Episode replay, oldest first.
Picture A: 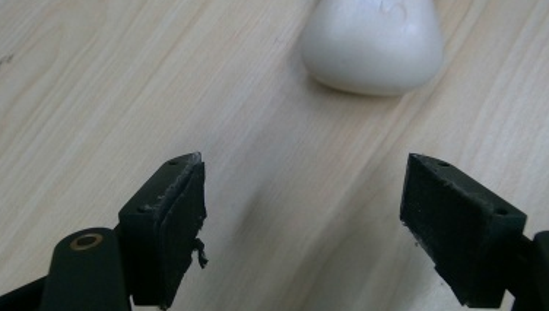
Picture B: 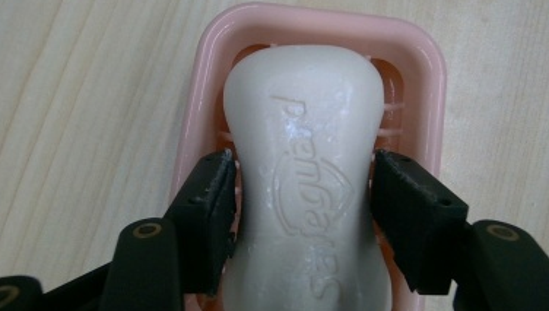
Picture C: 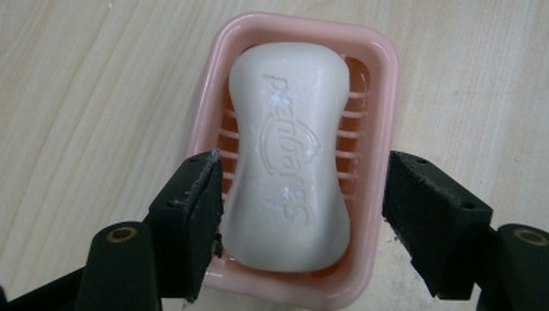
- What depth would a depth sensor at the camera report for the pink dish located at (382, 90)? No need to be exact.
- 0.14 m
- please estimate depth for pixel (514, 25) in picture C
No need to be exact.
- 0.17 m
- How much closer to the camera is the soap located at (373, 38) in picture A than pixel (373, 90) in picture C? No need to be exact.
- 0.04 m
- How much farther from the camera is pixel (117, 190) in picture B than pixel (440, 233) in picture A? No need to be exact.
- 0.06 m
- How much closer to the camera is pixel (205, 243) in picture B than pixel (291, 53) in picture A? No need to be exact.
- 0.07 m
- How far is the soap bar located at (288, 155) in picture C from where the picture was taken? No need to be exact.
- 0.12 m
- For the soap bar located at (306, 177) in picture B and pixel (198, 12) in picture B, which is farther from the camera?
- pixel (198, 12) in picture B
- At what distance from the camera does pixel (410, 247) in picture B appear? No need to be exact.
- 0.07 m
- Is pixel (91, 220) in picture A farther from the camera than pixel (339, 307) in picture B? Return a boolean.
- true
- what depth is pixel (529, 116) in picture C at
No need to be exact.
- 0.16 m
